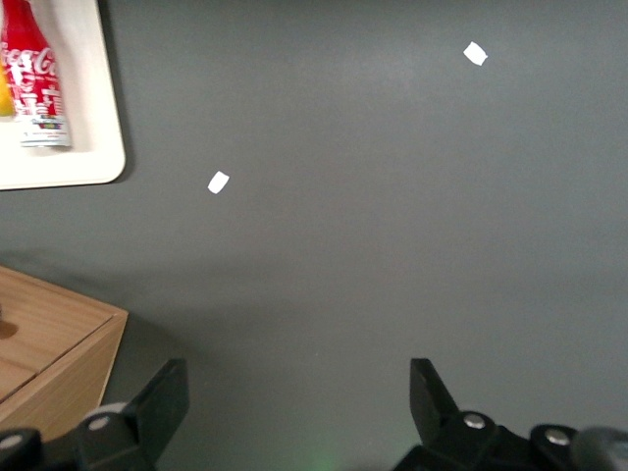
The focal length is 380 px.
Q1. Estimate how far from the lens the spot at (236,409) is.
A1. The camera is 593 millimeters from the spot at (236,409).

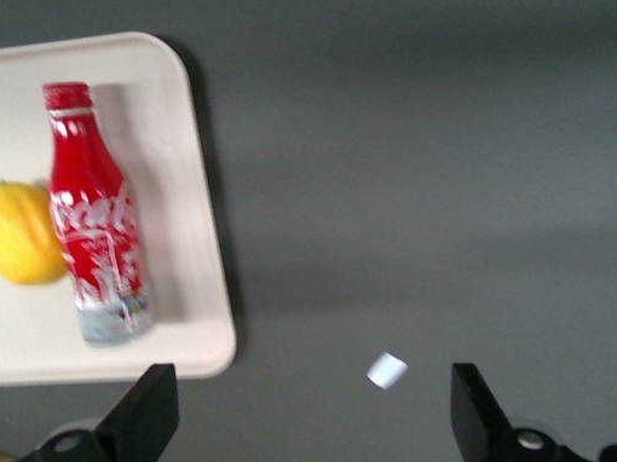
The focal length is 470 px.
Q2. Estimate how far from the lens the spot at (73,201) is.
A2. The camera is 311 millimeters from the spot at (73,201).

